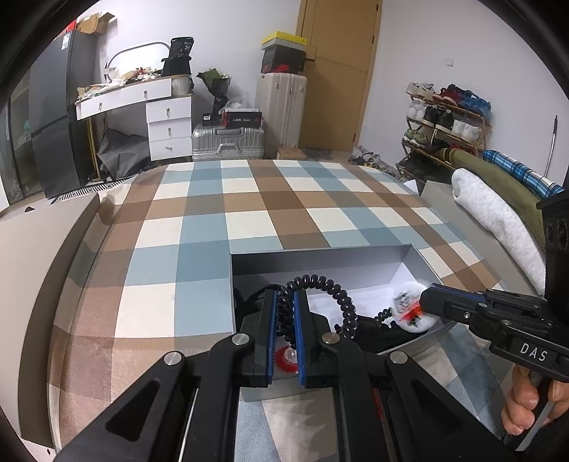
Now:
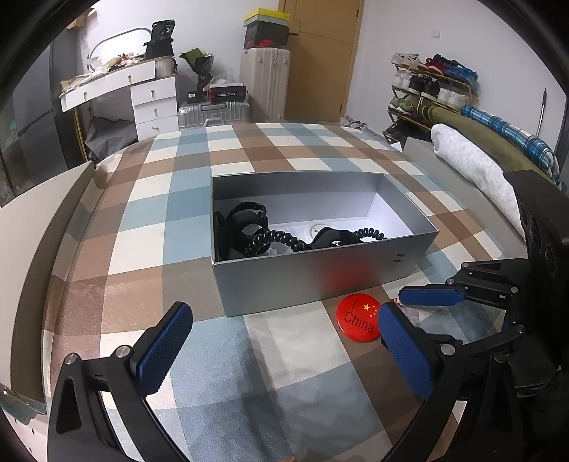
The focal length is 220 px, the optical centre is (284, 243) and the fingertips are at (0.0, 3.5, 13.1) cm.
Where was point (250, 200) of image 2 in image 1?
[272, 279]
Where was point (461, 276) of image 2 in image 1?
[483, 356]
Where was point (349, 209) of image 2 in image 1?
[372, 278]
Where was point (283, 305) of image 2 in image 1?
[301, 392]
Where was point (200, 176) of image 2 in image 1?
[214, 225]
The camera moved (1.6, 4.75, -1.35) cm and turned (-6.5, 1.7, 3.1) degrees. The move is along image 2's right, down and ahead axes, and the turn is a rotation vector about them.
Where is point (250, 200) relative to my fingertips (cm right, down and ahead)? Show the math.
Same point in image 1: (272, 279)
Lens distortion: small
With the camera's turn undone = (272, 279) rotated by (6.5, -1.7, -3.1) degrees = (267, 255)
Shift in y = 255 - 200 = 55 px
Pixels from centre = 255 - 243 = 12 px
Depth = (focal length * move down - pixels from centre * move ahead) / shift = (220 * 4.75 - 12 * (-1.35)) / 55 = (1045 - (-16.2)) / 55 = 1061.2 / 55 = 19.3 cm
Right of the camera = (x - centre x) * depth / focal length = (250 - 284) * 19.3 / 220 = -3.0 cm
Down from the camera = (y - centre y) * depth / focal length = (200 - 243) * 19.3 / 220 = -3.8 cm
From the fingertips = (right, down, depth) - fingertips = (-3.0, -3.8, 19.3) - (0.0, 3.5, 13.1) = (-3.0, -7.3, 6.2) cm
Would closing now pinch that exact spot? no
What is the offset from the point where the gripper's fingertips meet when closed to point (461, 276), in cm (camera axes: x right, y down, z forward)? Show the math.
Same point in image 1: (483, 356)
Lens distortion: too large to triangulate
Depth by eye: about 13.9 cm
Right of the camera: about 15.0 cm
Down from the camera: about 2.8 cm
From the fingertips = (right, down, depth) - fingertips = (15.0, 2.8, 13.9) - (0.0, 3.5, 13.1) = (15.0, -0.7, 0.8) cm
Would closing now pinch that exact spot? no
